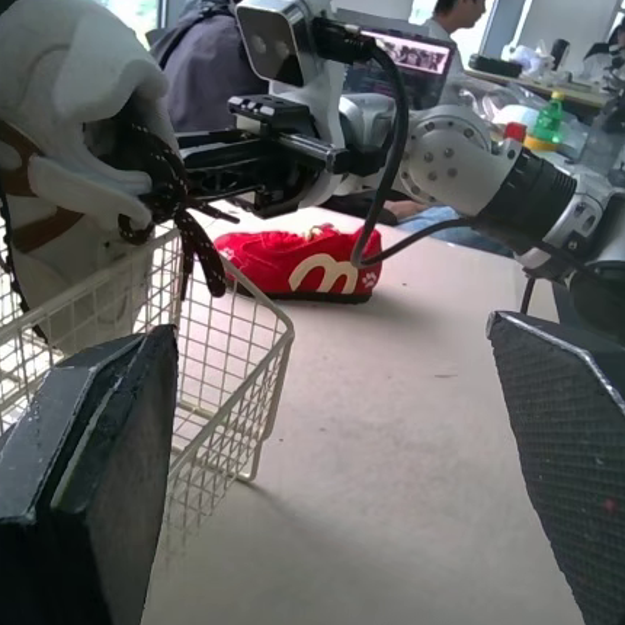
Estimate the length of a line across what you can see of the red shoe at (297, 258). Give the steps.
Physical size ≈ 5.6 cm
Endpoints: (296, 298), (299, 236)
Size in the image = √((299 − 296)² + (298 − 236)²) = 62 px
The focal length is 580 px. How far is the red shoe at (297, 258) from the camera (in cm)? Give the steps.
Depth = focal length × physical size ÷ size in the image = 580 × 5.6 ÷ 62 = 52.4 cm
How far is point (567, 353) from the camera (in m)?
0.078
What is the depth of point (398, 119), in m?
0.295
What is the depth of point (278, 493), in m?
0.326
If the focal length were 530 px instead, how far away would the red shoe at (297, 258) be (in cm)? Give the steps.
Depth = focal length × physical size ÷ size in the image = 530 × 5.6 ÷ 62 = 47.9 cm
